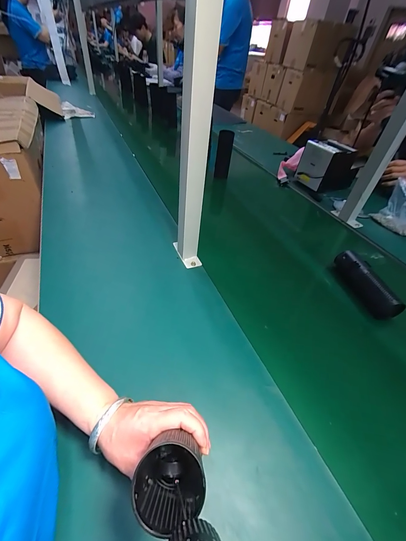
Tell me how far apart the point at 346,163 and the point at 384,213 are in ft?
0.724

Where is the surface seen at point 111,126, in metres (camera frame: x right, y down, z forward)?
(-0.532, -0.843, 1.388)

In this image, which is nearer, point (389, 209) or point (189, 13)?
point (189, 13)

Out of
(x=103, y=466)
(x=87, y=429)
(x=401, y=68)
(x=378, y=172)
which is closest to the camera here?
(x=87, y=429)

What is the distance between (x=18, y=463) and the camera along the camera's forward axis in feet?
0.645

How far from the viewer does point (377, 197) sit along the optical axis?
98.7 cm

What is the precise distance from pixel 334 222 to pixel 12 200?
1.117m

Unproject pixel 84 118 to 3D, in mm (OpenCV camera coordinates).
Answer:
(-706, -903, 1411)

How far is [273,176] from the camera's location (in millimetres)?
1047

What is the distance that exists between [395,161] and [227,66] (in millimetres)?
2023

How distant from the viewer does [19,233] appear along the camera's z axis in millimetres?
921

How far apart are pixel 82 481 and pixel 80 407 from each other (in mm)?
105

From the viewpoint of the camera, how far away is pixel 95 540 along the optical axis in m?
0.279

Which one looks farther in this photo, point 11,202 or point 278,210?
point 278,210

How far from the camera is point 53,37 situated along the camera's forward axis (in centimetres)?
136.6

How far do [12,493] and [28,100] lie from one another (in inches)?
59.76

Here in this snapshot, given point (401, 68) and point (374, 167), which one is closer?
point (374, 167)

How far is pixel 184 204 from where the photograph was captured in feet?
1.665

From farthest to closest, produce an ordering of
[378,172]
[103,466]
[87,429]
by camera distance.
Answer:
[378,172] → [103,466] → [87,429]

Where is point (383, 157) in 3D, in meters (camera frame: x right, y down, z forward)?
(0.481, -0.304, 0.665)

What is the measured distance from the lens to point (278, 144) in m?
1.290

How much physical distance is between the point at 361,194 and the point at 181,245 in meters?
0.551

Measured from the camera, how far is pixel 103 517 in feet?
0.957
